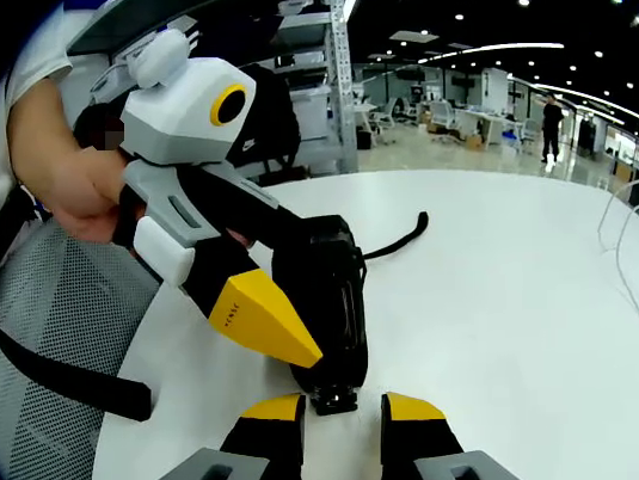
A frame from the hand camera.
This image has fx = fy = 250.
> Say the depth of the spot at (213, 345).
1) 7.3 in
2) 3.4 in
1
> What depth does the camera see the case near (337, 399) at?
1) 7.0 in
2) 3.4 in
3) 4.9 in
3
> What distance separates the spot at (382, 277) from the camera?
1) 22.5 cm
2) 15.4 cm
1
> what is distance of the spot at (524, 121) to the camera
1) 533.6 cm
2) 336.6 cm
2
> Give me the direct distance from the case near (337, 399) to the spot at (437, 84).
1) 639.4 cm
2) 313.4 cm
1
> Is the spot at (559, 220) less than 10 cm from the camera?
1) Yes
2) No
2
